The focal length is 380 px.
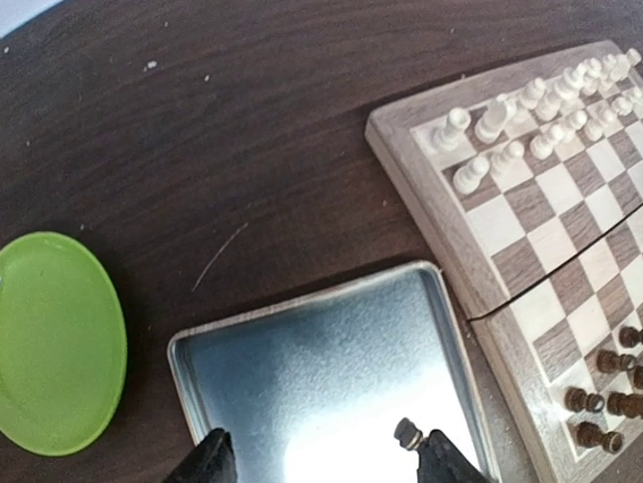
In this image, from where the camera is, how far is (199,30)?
280mm

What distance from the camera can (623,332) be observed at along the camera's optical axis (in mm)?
197

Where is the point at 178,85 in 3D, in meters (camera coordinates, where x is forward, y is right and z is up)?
(0.265, -0.110, 0.121)

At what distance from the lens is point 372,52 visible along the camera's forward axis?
27.5cm

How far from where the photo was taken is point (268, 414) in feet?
0.68

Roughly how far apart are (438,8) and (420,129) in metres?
0.16

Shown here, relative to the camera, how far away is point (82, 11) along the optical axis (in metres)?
0.29

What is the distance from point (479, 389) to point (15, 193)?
0.38 meters

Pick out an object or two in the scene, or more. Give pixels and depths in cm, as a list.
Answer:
- silver tray [290, 354]: 21.7 cm

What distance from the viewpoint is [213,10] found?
0.940 feet

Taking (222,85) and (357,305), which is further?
(222,85)

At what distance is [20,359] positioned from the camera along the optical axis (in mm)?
205

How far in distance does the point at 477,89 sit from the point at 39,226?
0.34 m

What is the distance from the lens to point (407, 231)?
0.24 meters

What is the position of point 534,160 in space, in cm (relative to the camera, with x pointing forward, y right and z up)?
(22.7, 14.4, 5.5)

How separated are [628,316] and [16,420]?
431mm

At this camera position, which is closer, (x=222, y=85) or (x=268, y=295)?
(x=268, y=295)
